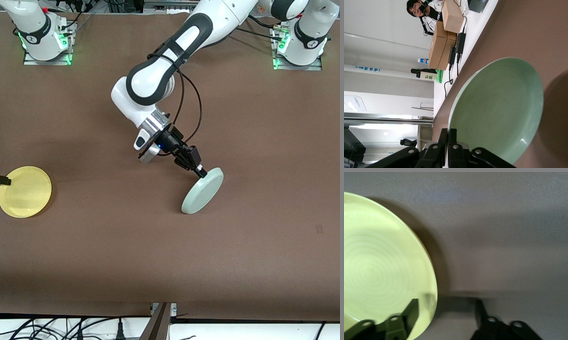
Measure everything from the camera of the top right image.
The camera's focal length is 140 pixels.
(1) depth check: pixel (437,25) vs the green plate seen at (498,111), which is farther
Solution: Pixel (437,25).
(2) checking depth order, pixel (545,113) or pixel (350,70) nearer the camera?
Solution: Pixel (545,113).
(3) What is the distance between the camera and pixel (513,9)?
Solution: 34.7 cm.
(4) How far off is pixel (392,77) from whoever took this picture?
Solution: 243.9 cm.
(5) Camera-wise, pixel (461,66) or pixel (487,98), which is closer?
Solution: Pixel (487,98).
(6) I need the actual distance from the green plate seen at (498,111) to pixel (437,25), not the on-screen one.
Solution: 79.2 cm.
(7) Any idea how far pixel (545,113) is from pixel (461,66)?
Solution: 50.6 cm.
